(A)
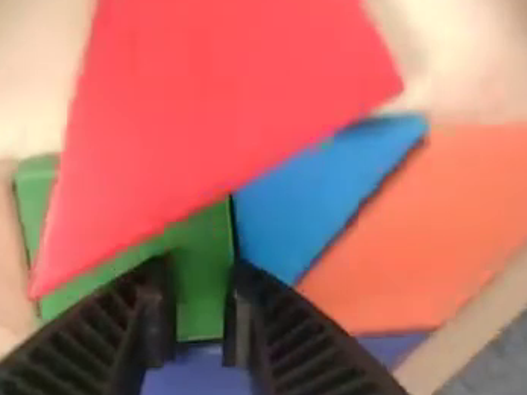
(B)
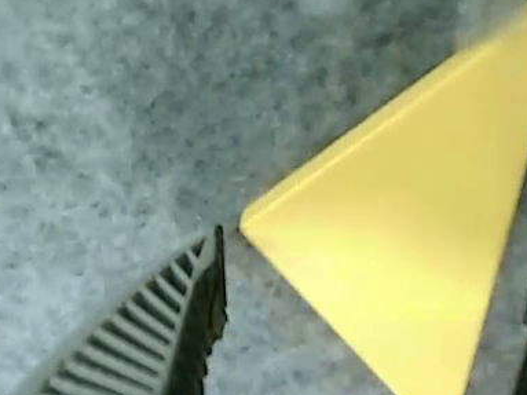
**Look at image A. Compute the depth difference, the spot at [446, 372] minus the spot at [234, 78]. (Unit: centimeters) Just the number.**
2.4

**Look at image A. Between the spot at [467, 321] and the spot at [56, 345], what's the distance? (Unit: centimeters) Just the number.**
7.3

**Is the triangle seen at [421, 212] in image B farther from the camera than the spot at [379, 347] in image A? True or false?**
false

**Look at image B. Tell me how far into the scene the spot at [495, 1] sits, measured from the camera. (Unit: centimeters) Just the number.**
10.3

